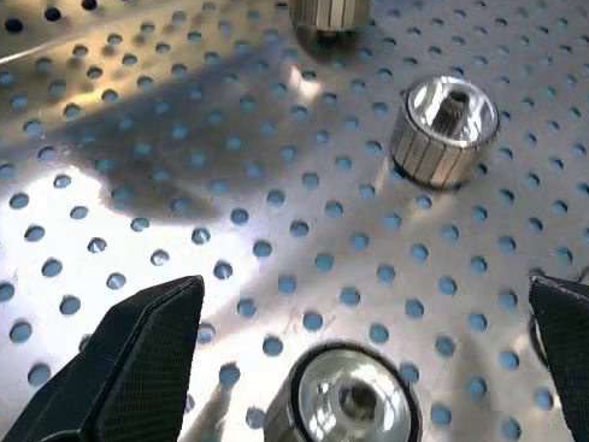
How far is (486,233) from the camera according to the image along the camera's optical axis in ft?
0.555

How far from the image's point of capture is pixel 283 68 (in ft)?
0.666

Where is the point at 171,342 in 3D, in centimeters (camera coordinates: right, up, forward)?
(-2.1, -2.1, 8.1)

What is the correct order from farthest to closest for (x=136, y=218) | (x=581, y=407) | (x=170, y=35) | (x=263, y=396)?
1. (x=170, y=35)
2. (x=136, y=218)
3. (x=263, y=396)
4. (x=581, y=407)

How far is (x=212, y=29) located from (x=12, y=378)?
157 millimetres

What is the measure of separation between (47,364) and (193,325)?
6.8cm

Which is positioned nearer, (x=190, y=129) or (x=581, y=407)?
(x=581, y=407)

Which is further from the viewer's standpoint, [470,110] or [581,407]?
[470,110]

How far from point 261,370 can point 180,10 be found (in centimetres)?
16.6

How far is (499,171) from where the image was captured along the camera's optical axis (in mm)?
185

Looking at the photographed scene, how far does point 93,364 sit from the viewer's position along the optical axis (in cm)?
6.4

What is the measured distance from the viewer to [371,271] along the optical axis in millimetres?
157

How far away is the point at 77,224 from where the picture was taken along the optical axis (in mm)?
157

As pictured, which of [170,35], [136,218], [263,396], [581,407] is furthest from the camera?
[170,35]

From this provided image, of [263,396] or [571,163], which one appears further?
[571,163]

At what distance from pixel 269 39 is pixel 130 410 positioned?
0.183m

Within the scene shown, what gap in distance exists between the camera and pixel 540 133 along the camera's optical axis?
0.643 ft

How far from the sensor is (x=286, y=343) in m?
0.142

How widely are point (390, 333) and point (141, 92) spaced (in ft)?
0.431

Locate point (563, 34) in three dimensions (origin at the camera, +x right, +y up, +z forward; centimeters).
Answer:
(13.3, 9.2, 23.1)

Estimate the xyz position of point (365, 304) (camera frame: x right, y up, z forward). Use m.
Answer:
(0.023, -0.027, 0.151)

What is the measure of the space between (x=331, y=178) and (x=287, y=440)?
0.094m

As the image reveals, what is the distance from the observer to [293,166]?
17.6cm
